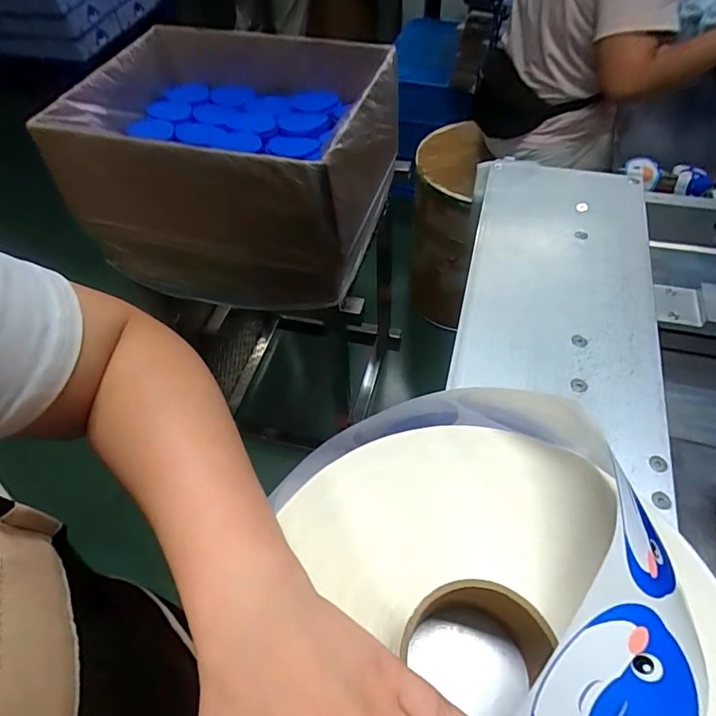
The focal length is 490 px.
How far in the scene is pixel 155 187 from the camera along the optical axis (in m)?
0.732

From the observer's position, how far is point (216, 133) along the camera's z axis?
2.908 ft

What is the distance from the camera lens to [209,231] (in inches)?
30.45

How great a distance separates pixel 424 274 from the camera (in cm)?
151.2

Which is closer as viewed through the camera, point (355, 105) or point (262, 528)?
point (262, 528)

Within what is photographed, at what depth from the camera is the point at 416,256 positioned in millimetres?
1516

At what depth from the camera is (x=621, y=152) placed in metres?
1.108

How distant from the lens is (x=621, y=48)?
2.730 feet

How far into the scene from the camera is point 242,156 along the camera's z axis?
0.644 m

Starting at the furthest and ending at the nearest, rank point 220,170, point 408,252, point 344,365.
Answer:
1. point 344,365
2. point 408,252
3. point 220,170

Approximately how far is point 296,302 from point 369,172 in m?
0.246

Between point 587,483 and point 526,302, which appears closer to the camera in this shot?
point 587,483

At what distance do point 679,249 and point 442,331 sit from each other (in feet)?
3.415

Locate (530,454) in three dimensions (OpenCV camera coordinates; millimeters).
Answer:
(110, 62, 312)

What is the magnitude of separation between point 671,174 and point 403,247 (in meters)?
0.772

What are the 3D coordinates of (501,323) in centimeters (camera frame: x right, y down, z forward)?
(13.6, -3.3, 46.3)

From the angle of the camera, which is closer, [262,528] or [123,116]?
[262,528]

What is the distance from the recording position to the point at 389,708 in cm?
22.1

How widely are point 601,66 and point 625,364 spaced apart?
72.6 cm

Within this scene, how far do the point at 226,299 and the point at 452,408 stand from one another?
623 millimetres

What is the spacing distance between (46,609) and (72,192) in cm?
75.6

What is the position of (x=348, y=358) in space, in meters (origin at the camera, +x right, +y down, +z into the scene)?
(-0.033, 0.001, 1.728)

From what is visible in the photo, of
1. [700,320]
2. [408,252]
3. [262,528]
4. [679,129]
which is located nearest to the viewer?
[262,528]
